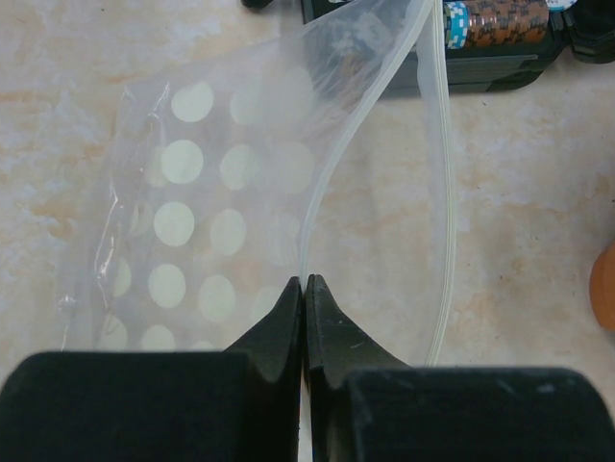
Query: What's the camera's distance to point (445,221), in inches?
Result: Approximately 13.8 in.
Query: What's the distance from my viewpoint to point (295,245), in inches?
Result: Approximately 13.0 in.
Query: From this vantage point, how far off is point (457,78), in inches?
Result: Approximately 13.9 in.
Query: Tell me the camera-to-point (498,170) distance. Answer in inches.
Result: Approximately 14.3 in.
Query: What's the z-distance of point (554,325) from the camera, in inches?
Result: Approximately 13.0 in.
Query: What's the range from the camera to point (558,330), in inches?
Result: Approximately 13.0 in.
